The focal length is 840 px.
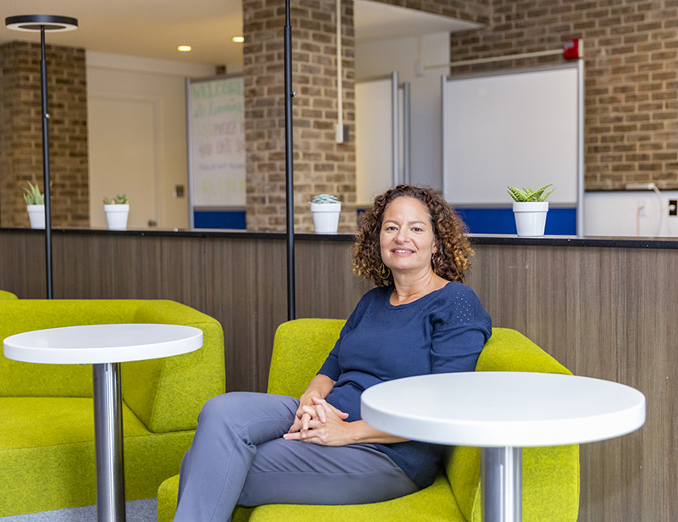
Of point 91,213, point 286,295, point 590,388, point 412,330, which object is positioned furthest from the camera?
point 91,213

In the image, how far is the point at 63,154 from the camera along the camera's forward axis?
7.56 m

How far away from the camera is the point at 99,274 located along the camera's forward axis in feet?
14.2

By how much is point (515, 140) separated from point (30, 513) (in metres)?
4.42

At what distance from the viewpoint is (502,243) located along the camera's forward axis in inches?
102

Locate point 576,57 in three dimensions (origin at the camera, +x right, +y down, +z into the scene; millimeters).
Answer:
(1752, -1502, 6164)

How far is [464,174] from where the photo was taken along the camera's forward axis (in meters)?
6.33

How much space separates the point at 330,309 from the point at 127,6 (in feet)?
12.4

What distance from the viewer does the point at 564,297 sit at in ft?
8.00

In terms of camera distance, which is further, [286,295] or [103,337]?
[286,295]

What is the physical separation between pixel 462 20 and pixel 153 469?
482cm

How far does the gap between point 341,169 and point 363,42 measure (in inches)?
88.0

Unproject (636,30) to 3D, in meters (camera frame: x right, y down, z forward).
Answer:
(2.10, -1.63, 5.93)

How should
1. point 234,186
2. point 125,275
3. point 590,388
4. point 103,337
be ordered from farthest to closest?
point 234,186, point 125,275, point 103,337, point 590,388

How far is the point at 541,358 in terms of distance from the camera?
1914mm

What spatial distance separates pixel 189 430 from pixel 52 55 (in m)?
5.61

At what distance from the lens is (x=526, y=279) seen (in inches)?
99.6

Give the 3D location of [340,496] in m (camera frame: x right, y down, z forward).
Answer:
(0.00, 0.54, 1.93)

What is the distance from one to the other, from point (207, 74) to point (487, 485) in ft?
25.8

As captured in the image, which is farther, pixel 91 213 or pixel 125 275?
pixel 91 213

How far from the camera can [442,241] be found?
2268 millimetres

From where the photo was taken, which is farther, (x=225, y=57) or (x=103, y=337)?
(x=225, y=57)

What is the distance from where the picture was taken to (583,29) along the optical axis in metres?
6.20
